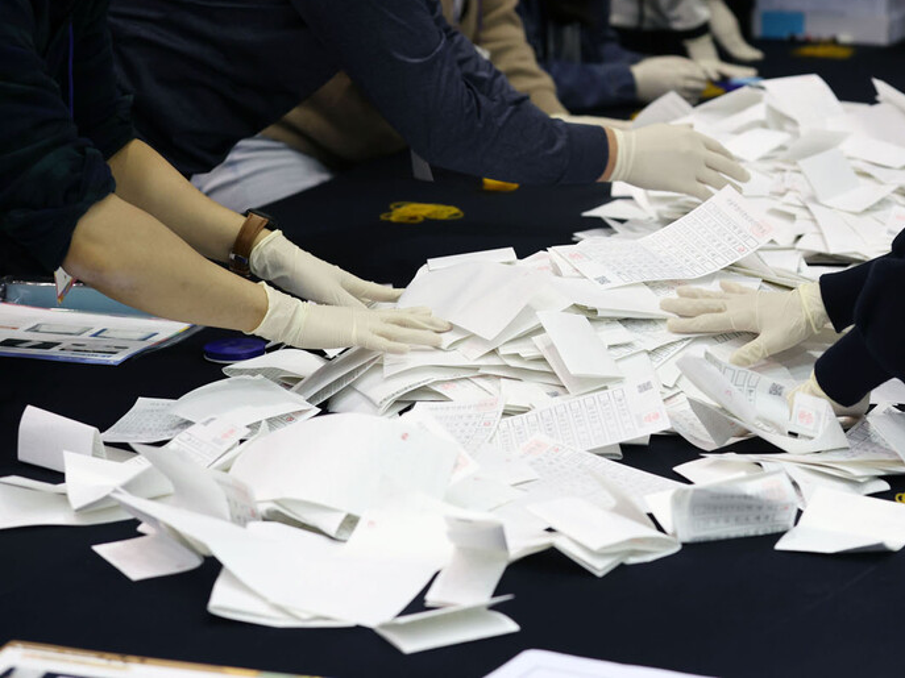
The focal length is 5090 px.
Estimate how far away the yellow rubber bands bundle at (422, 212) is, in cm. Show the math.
Edge pixels: (380, 215), (464, 214)
Physical size ≈ 10.1 cm
Apparent size = sqrt((464 - 380)^2 + (215 - 214)^2) = 84 px
Distance = focal length * physical size / apparent size = 5090 * 10.1 / 84 = 612.0 cm
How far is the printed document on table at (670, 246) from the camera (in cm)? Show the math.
Edge pixels: (584, 278), (759, 216)
Physical size ≈ 21.1 cm
Apparent size = sqrt((759 - 584)^2 + (278 - 216)^2) = 186 px
Distance = focal length * physical size / apparent size = 5090 * 21.1 / 186 = 577.4 cm
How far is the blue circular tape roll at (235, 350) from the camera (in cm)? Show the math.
Edge pixels: (202, 354), (267, 345)
Physical size ≈ 7.1 cm
Apparent size = sqrt((267 - 202)^2 + (354 - 345)^2) = 66 px
Distance = focal length * physical size / apparent size = 5090 * 7.1 / 66 = 547.6 cm
